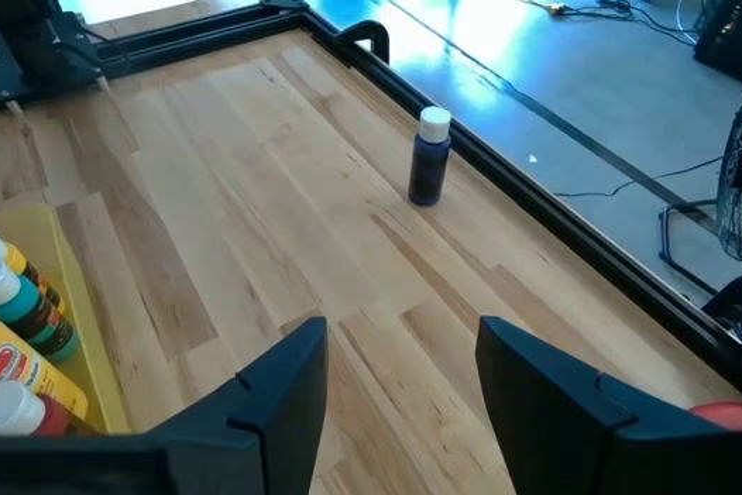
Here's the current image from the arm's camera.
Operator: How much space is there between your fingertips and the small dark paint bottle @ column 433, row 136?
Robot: I'd put it at 12.8 in.
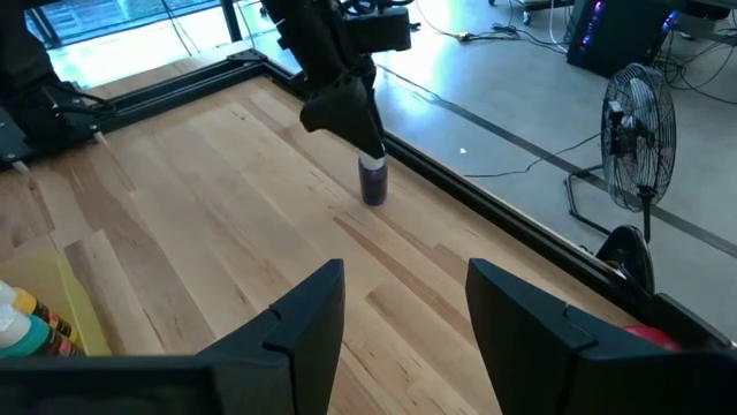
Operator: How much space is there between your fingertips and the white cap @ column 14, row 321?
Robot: I'd put it at 12.8 in.
